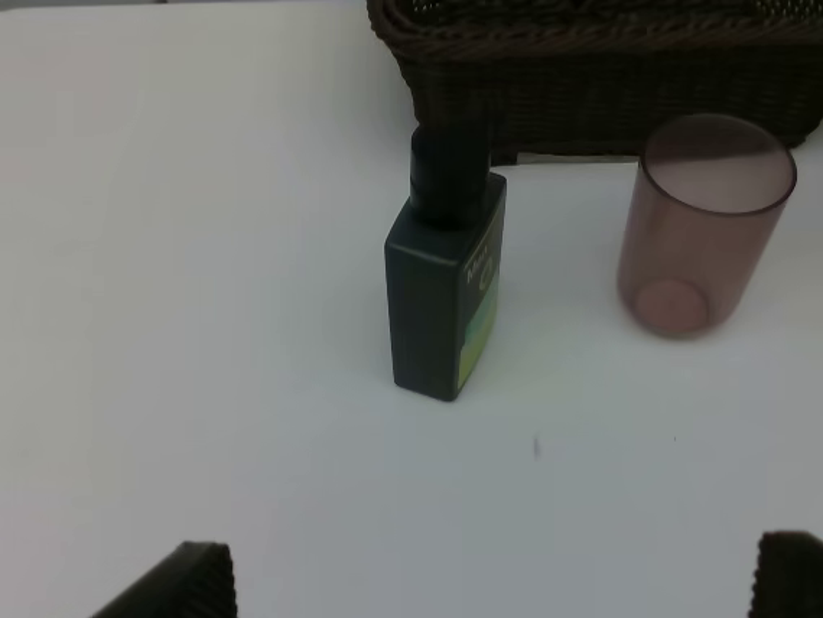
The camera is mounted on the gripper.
Prompt: If I put my fingers on the left side of the mauve cup located at <716, 176>, from the camera's view, are they between the mauve cup located at <716, 176> and the bottle located at <448, 231>?
Response: yes

Prompt: To shove the mauve cup located at <716, 176> toward the middle of the image, which side of it do you press on, left or right?
Response: right

